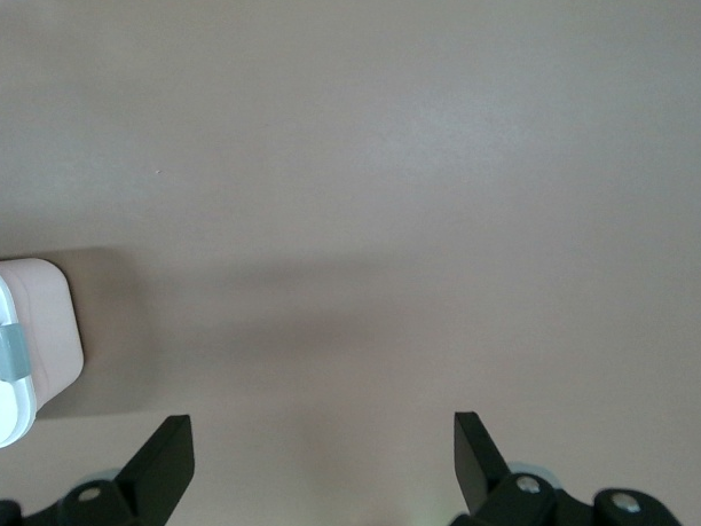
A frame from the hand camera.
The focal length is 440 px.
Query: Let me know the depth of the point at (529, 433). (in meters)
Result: Roughly 0.631 meters from the viewpoint.
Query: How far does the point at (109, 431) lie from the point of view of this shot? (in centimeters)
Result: I'd say 68.3 centimeters.
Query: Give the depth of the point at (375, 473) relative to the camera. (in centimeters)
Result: 66.1 centimeters or so.
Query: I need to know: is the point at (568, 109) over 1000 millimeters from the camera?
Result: no
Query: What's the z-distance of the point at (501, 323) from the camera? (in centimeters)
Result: About 60.8 centimeters.
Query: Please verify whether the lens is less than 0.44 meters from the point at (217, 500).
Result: no
